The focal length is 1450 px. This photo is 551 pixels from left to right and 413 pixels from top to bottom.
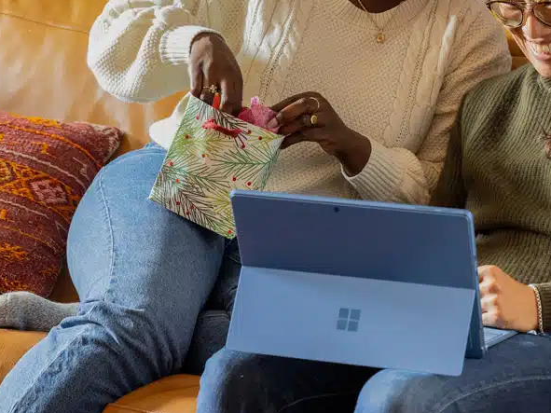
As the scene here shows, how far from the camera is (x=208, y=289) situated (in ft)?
6.86

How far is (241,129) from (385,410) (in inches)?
20.5

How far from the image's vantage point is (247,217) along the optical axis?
166 cm

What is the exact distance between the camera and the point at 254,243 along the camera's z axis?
171 centimetres

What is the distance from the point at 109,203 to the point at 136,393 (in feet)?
1.13

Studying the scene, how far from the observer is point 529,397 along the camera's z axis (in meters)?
1.70

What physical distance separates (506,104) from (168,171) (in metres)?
0.49

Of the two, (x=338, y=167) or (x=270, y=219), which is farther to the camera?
(x=338, y=167)

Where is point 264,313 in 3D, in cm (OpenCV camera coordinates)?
(-1, 13, 173)

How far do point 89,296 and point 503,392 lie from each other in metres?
0.62

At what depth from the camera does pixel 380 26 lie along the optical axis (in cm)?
216

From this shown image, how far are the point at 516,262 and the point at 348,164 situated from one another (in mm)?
279

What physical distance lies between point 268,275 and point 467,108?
18.9 inches

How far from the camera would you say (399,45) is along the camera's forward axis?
2.15 meters

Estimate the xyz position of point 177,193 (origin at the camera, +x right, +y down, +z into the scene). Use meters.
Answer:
(-0.14, -0.02, 2.07)

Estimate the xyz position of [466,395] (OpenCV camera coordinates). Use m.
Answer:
(0.22, 0.22, 1.66)

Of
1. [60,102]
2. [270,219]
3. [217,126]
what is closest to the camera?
[270,219]

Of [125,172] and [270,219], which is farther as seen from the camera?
[125,172]

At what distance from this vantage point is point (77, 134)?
95.0 inches

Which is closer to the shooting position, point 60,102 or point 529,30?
point 529,30

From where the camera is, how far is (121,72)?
7.35 ft

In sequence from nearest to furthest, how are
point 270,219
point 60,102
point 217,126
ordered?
point 270,219 → point 217,126 → point 60,102

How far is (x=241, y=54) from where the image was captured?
2.19 metres
